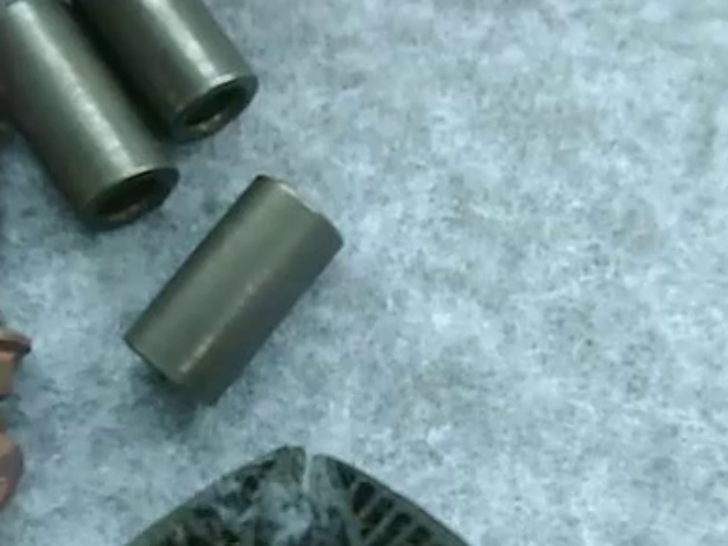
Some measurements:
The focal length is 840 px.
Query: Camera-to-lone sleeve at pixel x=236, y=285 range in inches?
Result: 5 in, roughly.
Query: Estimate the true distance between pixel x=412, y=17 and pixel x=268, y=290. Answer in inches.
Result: My estimate is 2 in.
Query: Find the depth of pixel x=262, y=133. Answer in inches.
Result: Pixel x=262, y=133 sits about 6 in away.
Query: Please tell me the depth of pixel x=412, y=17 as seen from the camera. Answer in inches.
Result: I'd estimate 6 in.
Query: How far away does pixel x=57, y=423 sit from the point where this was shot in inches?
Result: Around 5 in.
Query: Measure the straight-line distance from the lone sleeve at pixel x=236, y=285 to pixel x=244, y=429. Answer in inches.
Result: I get 1 in.
